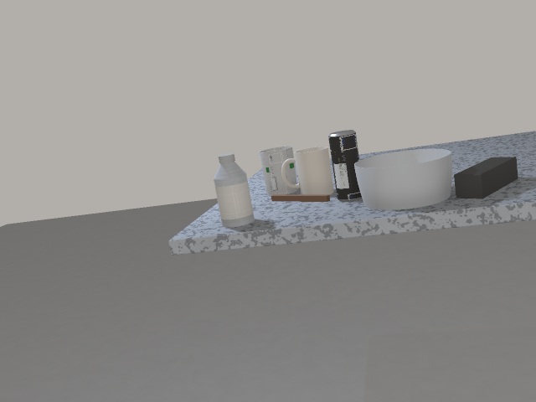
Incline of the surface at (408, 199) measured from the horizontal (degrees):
80
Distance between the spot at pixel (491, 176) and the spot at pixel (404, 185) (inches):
6
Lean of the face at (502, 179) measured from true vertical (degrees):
0
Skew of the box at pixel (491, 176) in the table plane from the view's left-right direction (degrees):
45
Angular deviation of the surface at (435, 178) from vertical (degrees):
6
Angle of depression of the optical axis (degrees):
11
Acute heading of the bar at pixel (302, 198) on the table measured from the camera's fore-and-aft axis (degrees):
47
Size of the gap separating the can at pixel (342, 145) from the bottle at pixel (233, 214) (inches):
7
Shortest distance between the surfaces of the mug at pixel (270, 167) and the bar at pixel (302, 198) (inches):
2
